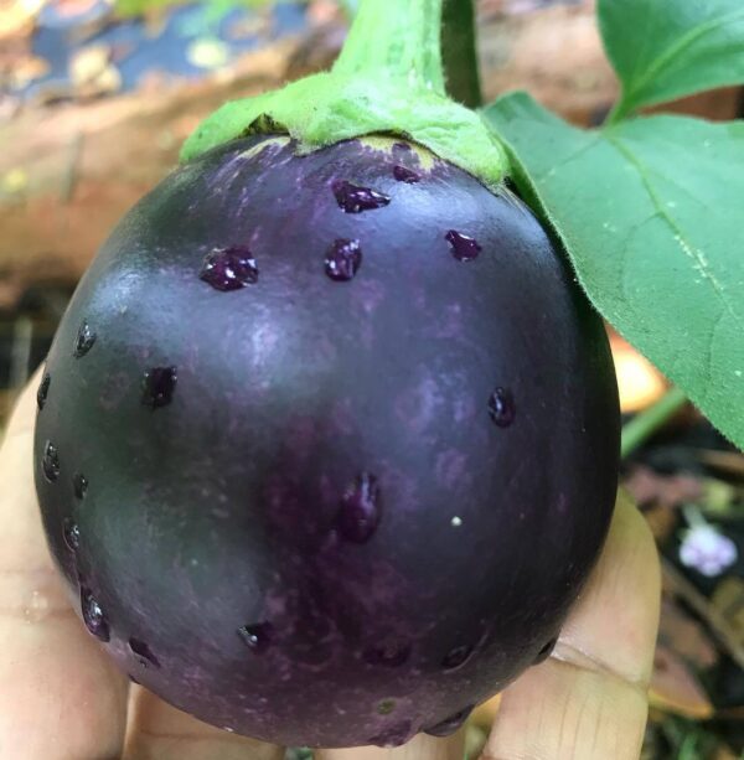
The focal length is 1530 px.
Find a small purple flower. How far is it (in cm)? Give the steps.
Location: (707, 551)
Edge pixels: (682, 541), (735, 561)
Size in pixels = √((735 - 682)² + (561 - 541)²) = 57 px
Actual size ≈ 1.3 cm
Distance from the camera = focal length × actual size / size in pixels = 1530 × 1.3 / 57 = 34.9 cm
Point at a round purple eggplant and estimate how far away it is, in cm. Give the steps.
Location: (327, 439)
Edge pixels: (318, 742), (337, 146)
Size in pixels = √((337 - 318)² + (742 - 146)²) = 596 px
Actual size ≈ 8.0 cm
Distance from the camera = focal length × actual size / size in pixels = 1530 × 8.0 / 596 = 20.5 cm
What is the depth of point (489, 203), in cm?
21.4
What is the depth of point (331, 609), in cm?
20.2
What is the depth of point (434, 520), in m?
0.20
